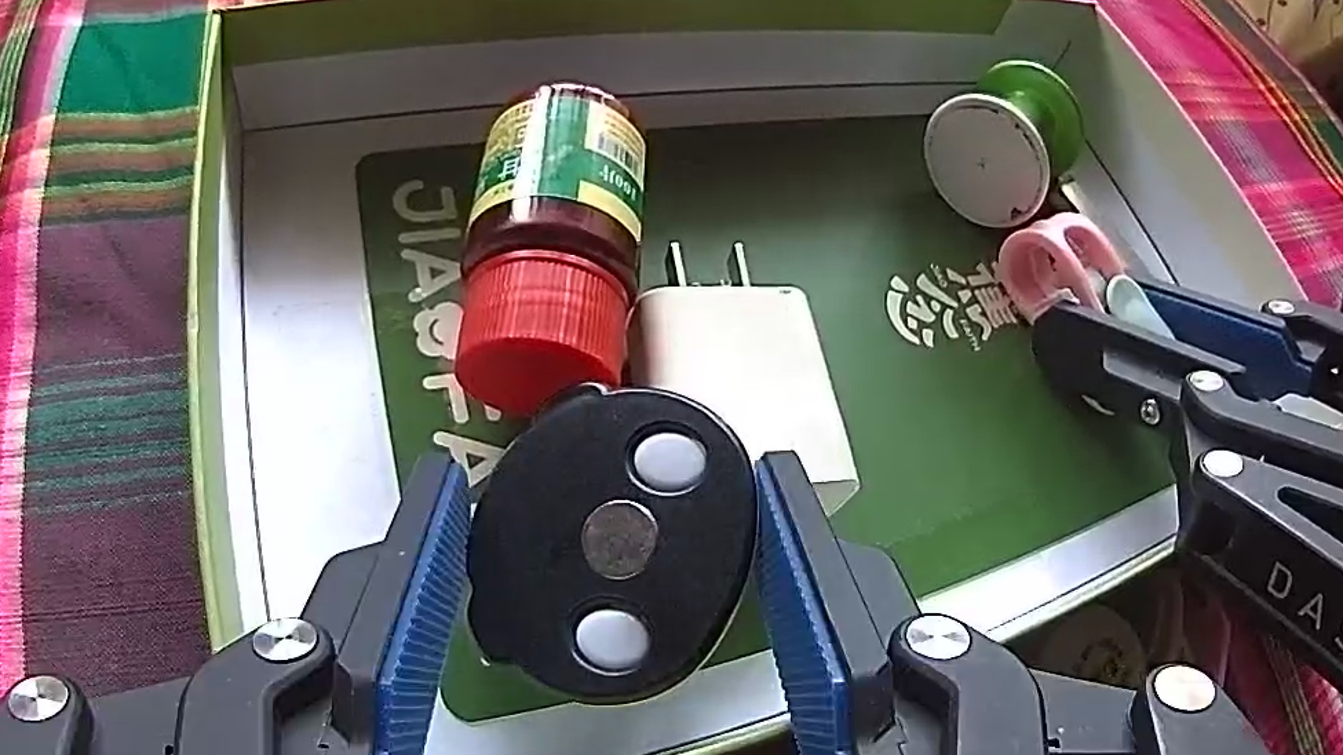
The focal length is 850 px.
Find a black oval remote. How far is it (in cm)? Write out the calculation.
Position in the image: (615, 524)
Endpoints: (487, 484), (739, 596)
Apparent size = √((739 - 487)² + (596 - 484)²) = 276 px
Real size ≈ 3.7 cm
Depth = focal length × real size / apparent size = 850 × 3.7 / 276 = 11.4 cm
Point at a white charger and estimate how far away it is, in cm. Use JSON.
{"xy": [737, 343], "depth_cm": 14.3}
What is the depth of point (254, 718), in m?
0.065
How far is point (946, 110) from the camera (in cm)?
18.9
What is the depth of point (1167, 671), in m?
0.065
